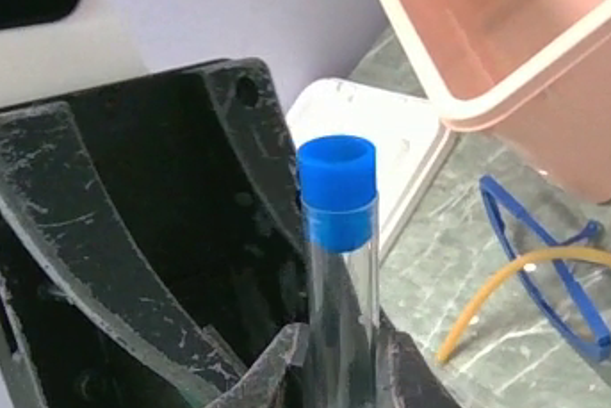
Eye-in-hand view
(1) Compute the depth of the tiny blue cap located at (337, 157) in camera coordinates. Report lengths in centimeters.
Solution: ~12 centimeters.
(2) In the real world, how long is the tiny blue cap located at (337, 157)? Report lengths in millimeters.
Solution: ~19 millimeters.
